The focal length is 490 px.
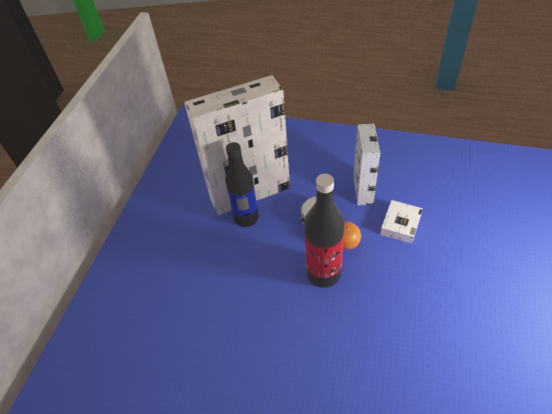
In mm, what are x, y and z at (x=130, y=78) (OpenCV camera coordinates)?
(-355, -314, 1224)

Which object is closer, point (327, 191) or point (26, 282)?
point (327, 191)

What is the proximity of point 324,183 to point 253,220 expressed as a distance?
35.7cm

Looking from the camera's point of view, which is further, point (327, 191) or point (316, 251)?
point (316, 251)

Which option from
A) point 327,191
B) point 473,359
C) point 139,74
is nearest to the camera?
point 327,191

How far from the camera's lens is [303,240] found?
1.12 meters

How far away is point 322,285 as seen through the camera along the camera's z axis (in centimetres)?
103.6

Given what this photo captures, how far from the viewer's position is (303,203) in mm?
1149

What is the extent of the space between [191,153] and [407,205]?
1.930ft

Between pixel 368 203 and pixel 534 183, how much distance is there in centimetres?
42.5

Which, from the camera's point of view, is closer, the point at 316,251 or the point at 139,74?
the point at 316,251

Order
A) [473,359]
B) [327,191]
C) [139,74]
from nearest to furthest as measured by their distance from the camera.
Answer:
[327,191] → [473,359] → [139,74]

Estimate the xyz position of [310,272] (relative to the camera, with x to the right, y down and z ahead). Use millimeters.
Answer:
(73, 136, 1016)

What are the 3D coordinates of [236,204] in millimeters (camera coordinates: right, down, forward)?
(-87, -5, 1097)

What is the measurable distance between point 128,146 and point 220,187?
0.997 feet

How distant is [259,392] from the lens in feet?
3.00

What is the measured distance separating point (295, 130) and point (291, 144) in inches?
2.21

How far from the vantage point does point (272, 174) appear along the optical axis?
116.3cm

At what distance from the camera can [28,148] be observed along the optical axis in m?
2.10

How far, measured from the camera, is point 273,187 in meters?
1.20

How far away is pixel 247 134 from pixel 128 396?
0.56 m

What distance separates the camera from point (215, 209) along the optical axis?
1.20 meters

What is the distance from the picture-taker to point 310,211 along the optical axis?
0.90 m
